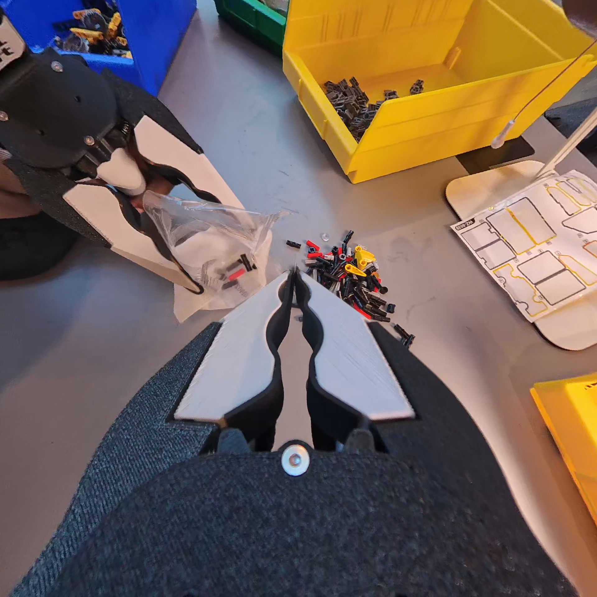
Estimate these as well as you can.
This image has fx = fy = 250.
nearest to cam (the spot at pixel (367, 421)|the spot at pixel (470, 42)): The spot at pixel (367, 421)
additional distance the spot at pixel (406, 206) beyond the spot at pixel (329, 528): 0.26 meters
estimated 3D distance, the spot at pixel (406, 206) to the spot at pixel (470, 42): 0.30 meters
